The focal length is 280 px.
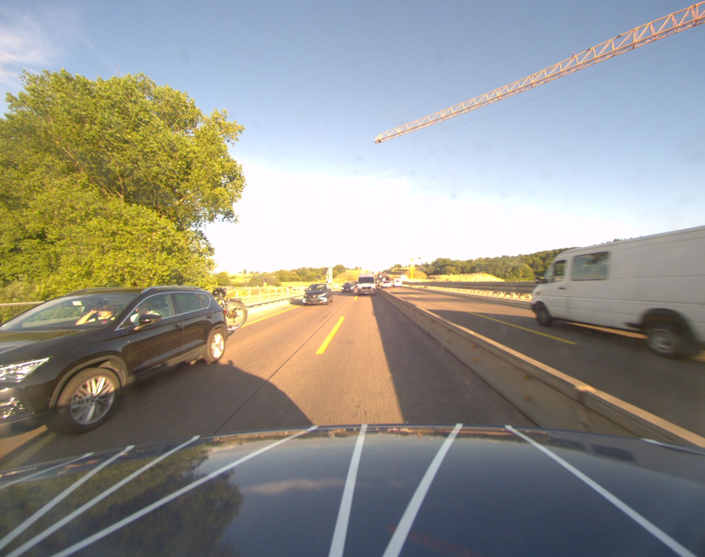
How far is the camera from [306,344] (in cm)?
776

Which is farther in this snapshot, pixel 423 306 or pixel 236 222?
pixel 236 222

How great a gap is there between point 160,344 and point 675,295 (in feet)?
27.6

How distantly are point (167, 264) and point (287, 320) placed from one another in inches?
556

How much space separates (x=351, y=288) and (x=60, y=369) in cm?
3849

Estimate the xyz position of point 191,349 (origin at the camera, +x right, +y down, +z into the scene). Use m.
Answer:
(-2.87, 1.27, 5.12)

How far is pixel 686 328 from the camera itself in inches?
171

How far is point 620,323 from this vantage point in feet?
18.2

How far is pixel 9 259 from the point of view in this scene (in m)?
44.0

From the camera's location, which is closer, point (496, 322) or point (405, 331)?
point (405, 331)

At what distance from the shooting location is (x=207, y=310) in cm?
587

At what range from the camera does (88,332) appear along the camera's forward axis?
472 cm

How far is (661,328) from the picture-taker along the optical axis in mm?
4722

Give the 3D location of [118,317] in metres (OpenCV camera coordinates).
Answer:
(-4.01, 0.68, 5.00)

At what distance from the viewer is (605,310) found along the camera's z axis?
589 centimetres

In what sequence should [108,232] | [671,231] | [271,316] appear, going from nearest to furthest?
[671,231]
[271,316]
[108,232]

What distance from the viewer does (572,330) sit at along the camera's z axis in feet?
22.3

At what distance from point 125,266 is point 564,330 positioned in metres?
26.0

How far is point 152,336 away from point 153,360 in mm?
434

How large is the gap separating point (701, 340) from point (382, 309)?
12.3 m

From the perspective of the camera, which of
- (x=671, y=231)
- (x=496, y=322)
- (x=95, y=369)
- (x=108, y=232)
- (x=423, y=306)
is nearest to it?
(x=95, y=369)

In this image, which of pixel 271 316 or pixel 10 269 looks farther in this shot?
pixel 10 269

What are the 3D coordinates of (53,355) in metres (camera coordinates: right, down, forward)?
(-3.16, 0.82, 3.10)
